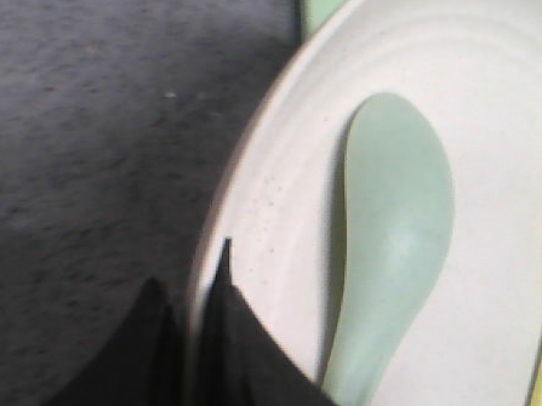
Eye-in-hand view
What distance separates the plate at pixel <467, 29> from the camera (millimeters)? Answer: 185 mm
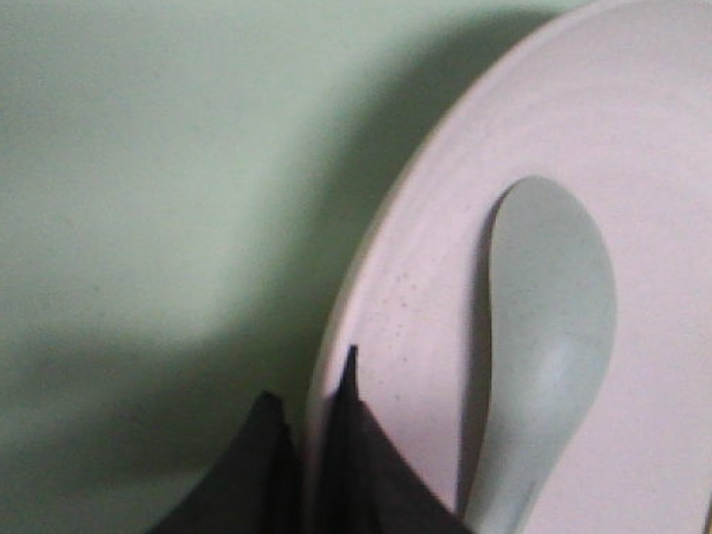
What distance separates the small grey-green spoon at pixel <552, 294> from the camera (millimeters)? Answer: 162 mm
